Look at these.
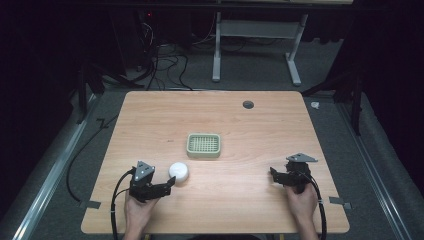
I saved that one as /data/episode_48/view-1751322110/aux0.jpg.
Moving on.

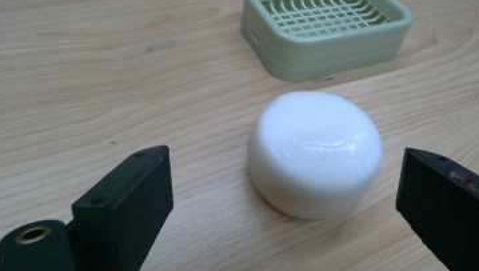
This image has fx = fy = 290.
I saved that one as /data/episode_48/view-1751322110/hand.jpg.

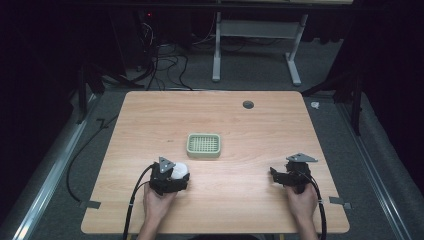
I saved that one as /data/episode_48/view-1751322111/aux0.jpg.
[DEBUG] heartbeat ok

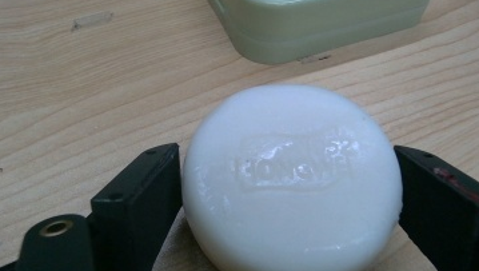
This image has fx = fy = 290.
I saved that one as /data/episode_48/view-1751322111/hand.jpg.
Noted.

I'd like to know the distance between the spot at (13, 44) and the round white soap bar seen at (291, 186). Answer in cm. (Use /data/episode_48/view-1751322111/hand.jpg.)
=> I get 16.7 cm.
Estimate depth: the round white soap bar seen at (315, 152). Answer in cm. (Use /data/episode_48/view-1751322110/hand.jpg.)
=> Roughly 12.9 cm from the viewpoint.
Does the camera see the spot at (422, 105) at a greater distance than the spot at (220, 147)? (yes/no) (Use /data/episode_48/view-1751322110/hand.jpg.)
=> yes
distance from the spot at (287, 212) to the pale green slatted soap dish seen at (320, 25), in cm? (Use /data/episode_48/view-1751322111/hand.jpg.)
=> I'd say 10.5 cm.
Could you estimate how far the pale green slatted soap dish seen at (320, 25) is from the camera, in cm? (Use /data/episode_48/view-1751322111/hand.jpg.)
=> The camera is 14.0 cm from the pale green slatted soap dish seen at (320, 25).
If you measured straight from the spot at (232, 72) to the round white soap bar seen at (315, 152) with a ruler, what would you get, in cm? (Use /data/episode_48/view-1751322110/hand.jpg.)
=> 10.9 cm
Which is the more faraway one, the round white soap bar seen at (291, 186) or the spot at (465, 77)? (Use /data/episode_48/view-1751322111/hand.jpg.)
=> Looks like the spot at (465, 77).
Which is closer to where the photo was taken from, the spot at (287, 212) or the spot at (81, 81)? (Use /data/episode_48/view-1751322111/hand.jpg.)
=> The spot at (287, 212) is nearer the lens.
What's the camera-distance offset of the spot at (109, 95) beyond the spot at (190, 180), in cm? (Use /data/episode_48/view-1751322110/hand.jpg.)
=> Roughly 3.4 cm farther from the camera.
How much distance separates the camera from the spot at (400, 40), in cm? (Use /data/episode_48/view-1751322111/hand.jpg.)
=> Around 16.5 cm.
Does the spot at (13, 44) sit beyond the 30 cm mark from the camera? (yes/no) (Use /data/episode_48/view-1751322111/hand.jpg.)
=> no
